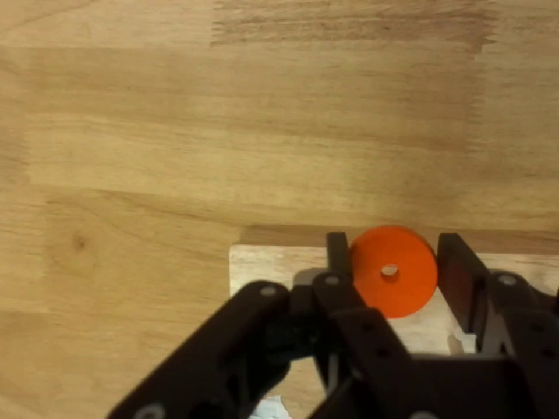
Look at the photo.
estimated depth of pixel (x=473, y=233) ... 19.3 centimeters
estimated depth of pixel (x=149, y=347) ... 24.8 centimeters
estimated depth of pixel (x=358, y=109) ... 20.3 centimeters
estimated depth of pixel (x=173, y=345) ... 24.4 centimeters
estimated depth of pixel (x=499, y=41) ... 18.3 centimeters
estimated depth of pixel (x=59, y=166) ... 25.5 centimeters
